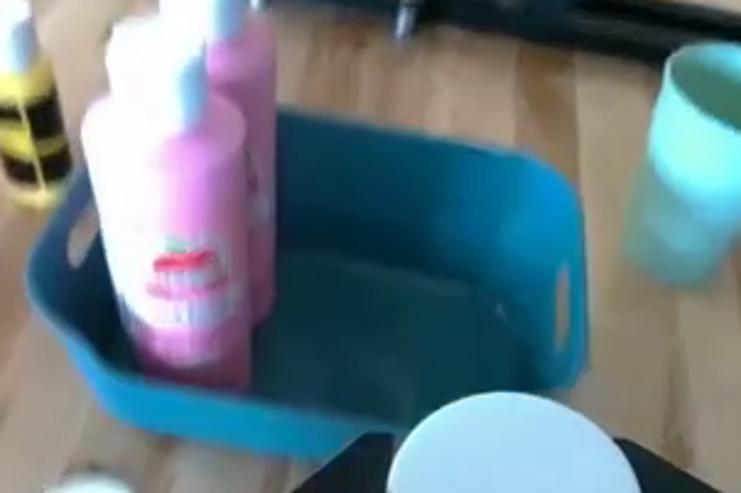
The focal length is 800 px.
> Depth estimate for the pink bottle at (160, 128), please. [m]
0.233 m
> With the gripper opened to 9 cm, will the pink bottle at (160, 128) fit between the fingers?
yep
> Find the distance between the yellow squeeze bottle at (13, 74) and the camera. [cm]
34.9 cm
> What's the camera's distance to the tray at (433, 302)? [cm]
39.6 cm
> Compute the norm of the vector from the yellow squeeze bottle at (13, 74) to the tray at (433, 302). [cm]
21.6 cm
